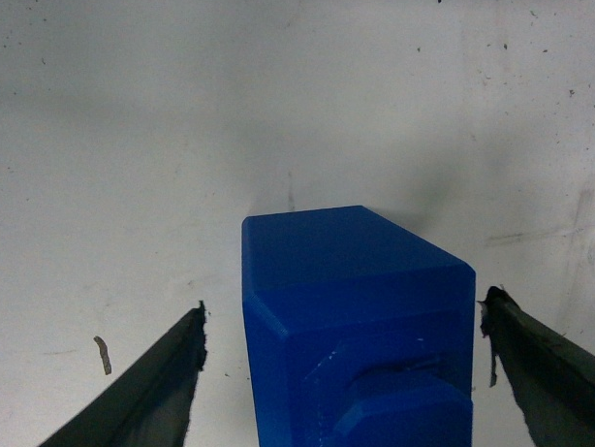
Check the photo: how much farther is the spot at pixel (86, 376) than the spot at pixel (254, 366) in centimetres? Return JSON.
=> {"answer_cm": 5.1}
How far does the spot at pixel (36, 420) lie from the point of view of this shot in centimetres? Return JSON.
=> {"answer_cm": 13.9}
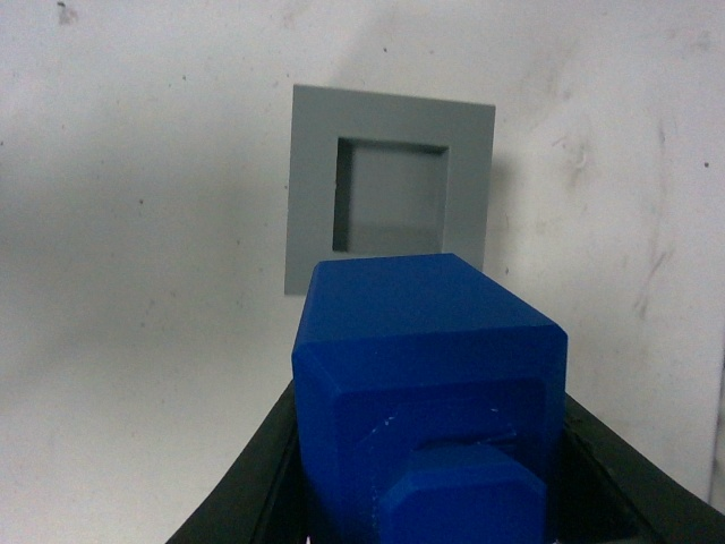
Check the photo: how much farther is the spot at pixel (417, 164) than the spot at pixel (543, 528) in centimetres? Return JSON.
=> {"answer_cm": 14.9}
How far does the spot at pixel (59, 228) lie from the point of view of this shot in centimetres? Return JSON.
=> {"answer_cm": 25.7}
